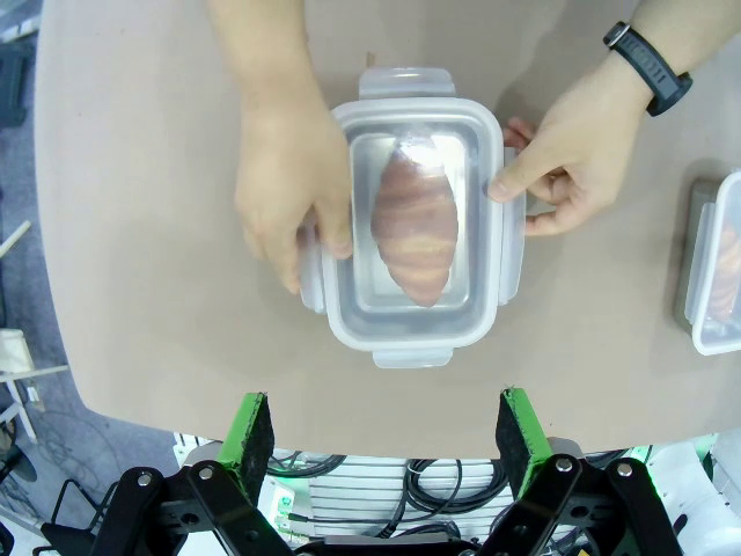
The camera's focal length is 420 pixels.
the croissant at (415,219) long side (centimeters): 10.2
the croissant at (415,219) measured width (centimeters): 6.8
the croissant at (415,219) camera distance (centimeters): 31.1
